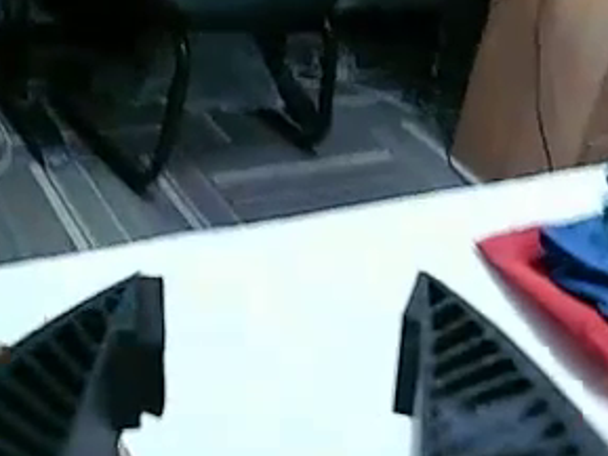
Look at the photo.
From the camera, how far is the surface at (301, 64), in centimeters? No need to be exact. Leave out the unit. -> 232
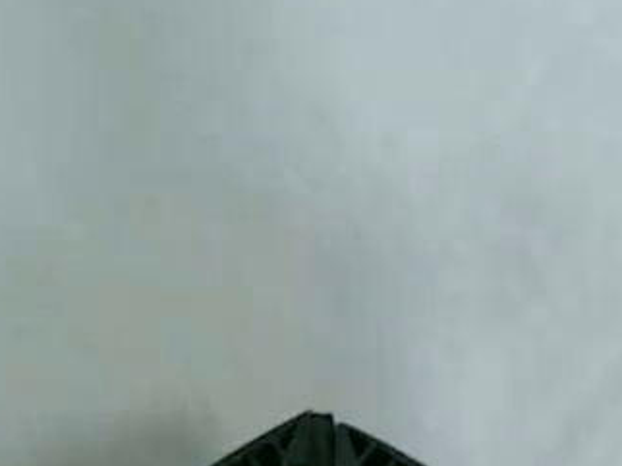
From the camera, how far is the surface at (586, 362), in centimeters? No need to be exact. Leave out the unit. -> 15
